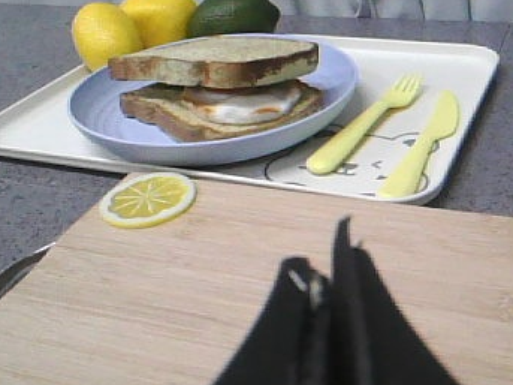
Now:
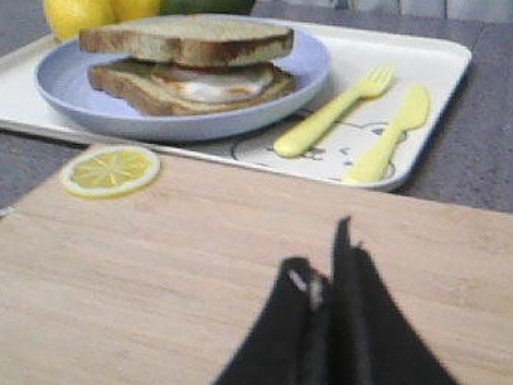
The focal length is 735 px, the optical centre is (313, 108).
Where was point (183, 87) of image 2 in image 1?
[212, 110]
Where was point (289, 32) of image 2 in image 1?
[313, 47]
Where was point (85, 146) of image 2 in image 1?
[122, 175]
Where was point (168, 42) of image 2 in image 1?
[194, 66]
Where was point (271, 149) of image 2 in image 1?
[303, 167]
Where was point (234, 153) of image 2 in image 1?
[267, 174]
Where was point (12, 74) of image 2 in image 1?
[47, 106]
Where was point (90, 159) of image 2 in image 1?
[127, 188]
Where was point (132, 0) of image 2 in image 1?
[158, 24]
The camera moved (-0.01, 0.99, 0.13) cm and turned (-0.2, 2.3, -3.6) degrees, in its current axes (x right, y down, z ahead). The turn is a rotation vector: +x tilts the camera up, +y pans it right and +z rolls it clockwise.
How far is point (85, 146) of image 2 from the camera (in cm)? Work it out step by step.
In image 1: (122, 175)
Lens distortion: small
Corrected for the turn = (122, 175) rotated by (0.2, -2.3, 3.6) degrees = (86, 160)
Disparity in y = 160 - 146 = 14 px
Pixels from centre = 160 - 108 = 52 px
Depth = (focal length × move down - pixels from centre × move ahead) / disparity = (735 × 0.99 - 52 × 0.13) / 14 = (727.65 - 6.76) / 14 = 720.89 / 14 = 51.5 cm
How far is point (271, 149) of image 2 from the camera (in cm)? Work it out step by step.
In image 1: (303, 167)
Lens distortion: small
Corrected for the turn = (303, 167) rotated by (0.2, -2.3, 3.6) degrees = (270, 163)
Disparity in y = 163 - 149 = 14 px
Pixels from centre = 163 - 108 = 55 px
Depth = (focal length × move down - pixels from centre × move ahead) / disparity = (735 × 0.99 - 55 × 0.13) / 14 = (727.65 - 7.15) / 14 = 720.5 / 14 = 51.5 cm
